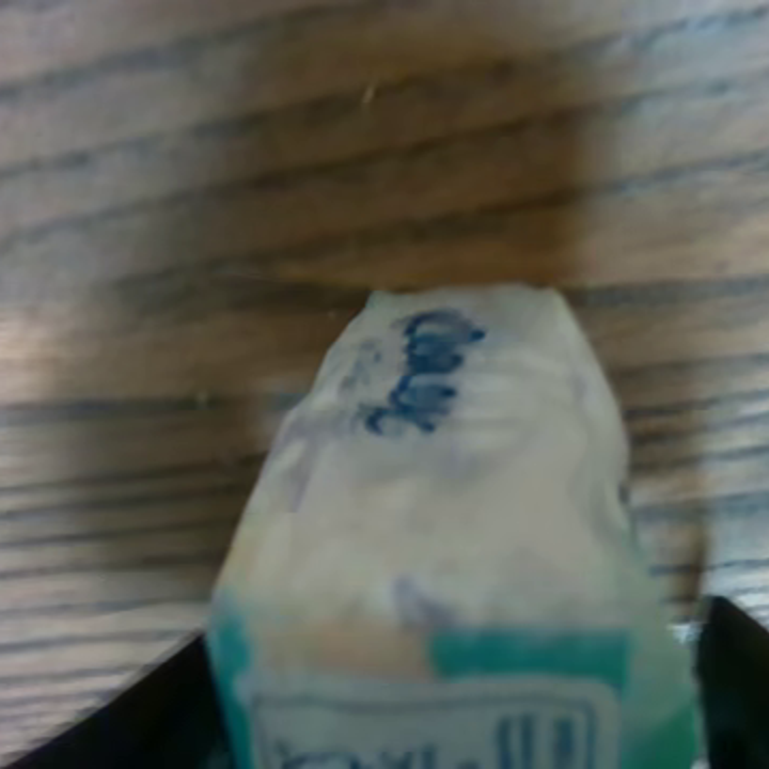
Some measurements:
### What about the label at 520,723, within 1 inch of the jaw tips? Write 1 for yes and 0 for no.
0

